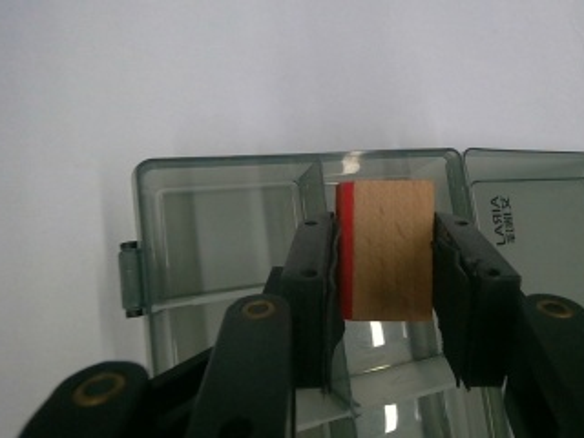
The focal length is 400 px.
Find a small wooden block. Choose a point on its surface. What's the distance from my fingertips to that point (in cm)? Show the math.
Where the fingertips would meet: pixel (379, 241), depth: about 11.2 cm
Small wooden block: pixel (384, 207), depth: about 8.3 cm
Ahead = object depth - fingertip depth = 8.3 - 11.2 = -2.9 cm
Right of the fingertips: about -0.1 cm
Down from the fingertips: about -0.9 cm
Distance = sqrt(ahead^2 + right^2 + down^2) = sqrt((-2.9)^2 + (-0.1)^2 + (-0.9)^2) = 3.0 cm
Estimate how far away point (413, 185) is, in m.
0.083
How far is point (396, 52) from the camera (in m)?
0.222
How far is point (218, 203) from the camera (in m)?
0.177
